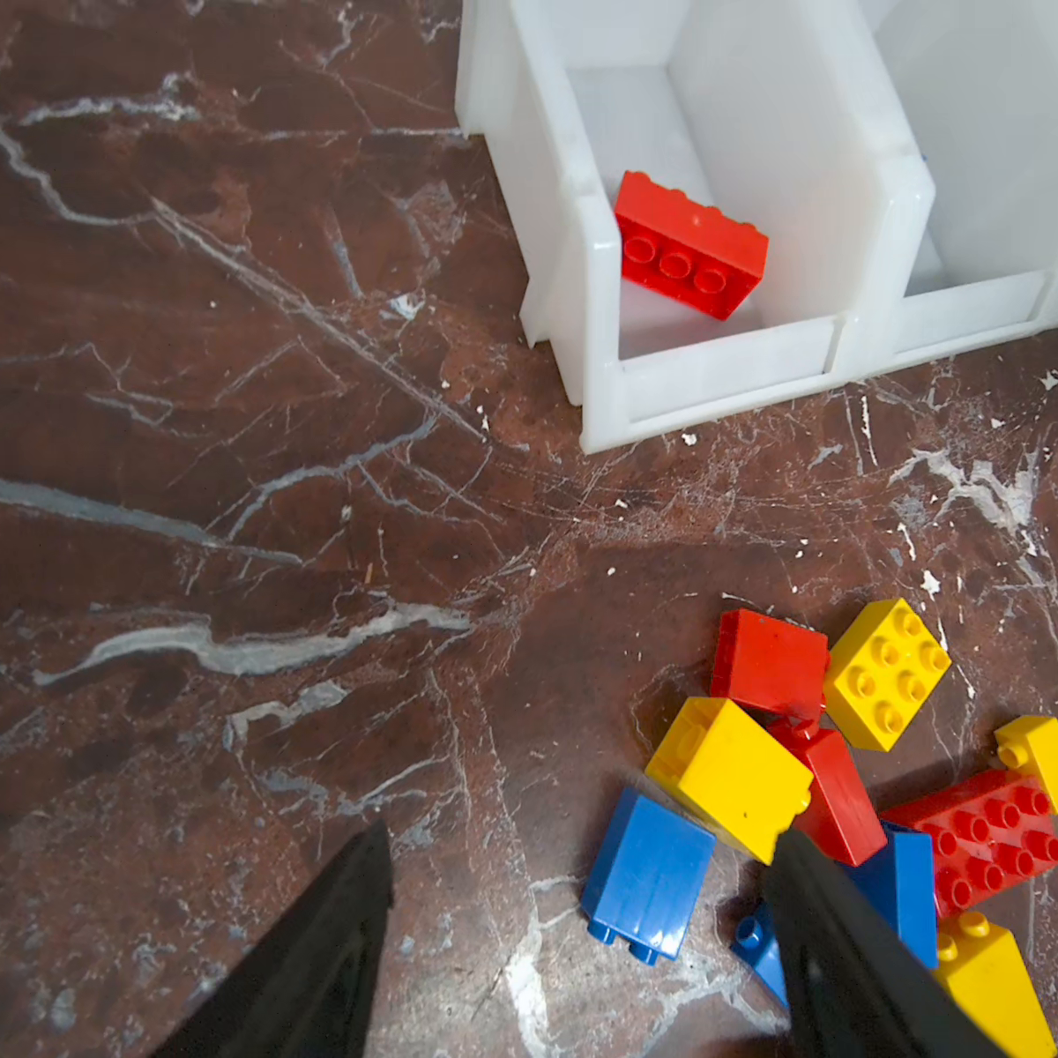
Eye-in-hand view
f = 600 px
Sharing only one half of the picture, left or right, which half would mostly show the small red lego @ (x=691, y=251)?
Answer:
right
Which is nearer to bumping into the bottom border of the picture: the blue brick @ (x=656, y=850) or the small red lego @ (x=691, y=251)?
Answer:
the blue brick
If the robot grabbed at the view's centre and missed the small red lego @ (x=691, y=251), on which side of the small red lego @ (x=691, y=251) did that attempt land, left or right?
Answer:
left
